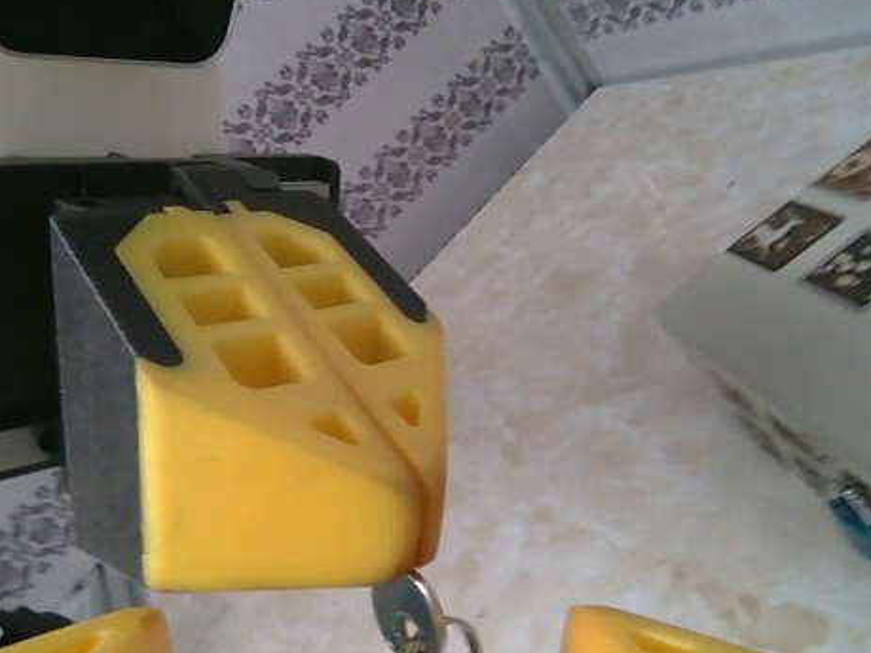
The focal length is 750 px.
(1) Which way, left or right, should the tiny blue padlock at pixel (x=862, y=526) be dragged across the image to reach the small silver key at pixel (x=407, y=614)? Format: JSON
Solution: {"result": "left"}
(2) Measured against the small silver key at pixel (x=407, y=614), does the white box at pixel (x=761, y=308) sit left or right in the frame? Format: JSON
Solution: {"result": "right"}
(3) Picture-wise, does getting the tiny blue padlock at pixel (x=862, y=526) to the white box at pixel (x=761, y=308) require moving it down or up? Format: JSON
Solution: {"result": "up"}
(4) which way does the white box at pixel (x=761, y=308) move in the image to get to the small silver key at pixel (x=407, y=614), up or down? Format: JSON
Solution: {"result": "down"}
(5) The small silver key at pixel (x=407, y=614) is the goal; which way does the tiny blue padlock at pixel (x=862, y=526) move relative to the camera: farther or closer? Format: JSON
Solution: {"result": "closer"}
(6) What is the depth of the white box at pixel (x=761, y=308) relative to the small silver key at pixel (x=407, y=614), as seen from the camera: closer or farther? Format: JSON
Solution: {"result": "farther"}
